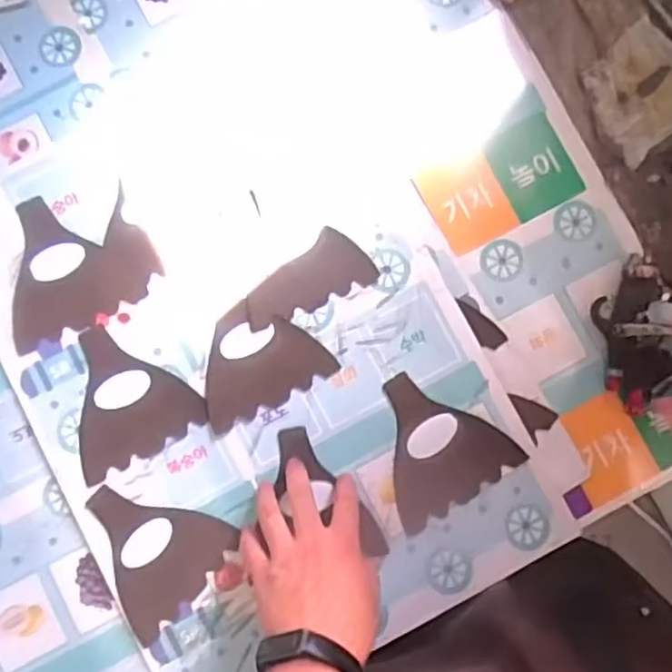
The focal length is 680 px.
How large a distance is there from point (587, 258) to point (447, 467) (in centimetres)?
23.0

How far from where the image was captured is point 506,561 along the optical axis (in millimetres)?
590

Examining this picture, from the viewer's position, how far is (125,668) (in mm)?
591

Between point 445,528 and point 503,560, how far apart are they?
2.24 inches

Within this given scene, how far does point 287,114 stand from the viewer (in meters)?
0.63

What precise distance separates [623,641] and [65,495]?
46.4 centimetres

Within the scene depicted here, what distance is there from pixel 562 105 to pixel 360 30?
7.93 inches

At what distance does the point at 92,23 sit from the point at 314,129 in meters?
0.23

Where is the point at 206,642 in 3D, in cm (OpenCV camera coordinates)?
(-11.3, 26.8, 59.1)

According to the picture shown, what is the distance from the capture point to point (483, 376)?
0.60 m

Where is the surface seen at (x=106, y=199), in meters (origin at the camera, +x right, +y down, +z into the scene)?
(-0.207, -0.123, 0.612)

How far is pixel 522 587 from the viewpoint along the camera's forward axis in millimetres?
580

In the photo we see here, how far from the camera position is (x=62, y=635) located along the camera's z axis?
59.7 centimetres

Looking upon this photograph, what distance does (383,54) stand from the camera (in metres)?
0.64

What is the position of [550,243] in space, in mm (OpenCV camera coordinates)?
(198, -85, 624)

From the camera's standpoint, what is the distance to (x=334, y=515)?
0.54m

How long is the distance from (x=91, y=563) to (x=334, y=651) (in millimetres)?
262

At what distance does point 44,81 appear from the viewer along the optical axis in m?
0.63
